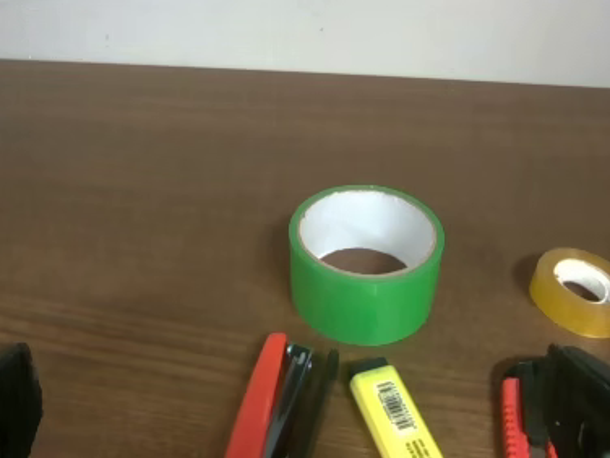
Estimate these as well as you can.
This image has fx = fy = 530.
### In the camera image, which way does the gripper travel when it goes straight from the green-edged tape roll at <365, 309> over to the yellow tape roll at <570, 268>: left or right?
right

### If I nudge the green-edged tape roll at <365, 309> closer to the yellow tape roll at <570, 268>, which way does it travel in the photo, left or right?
right

